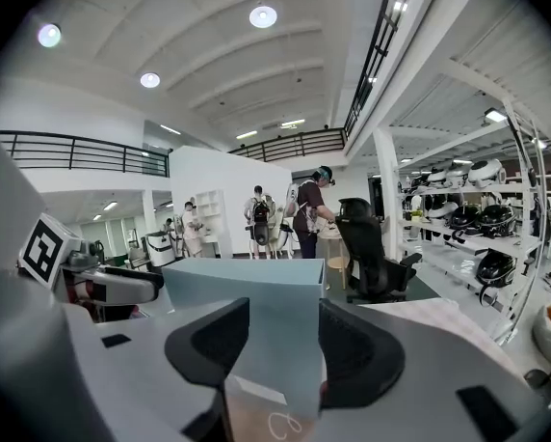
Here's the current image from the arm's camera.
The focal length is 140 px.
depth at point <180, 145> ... 6.19 metres
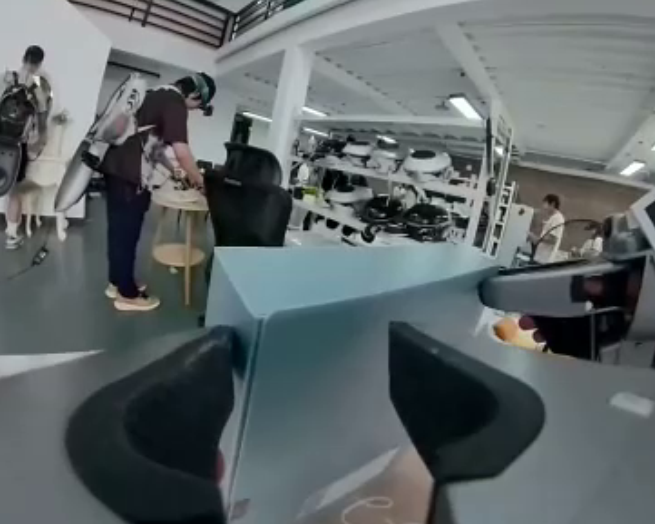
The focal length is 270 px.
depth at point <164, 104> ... 1.18 metres
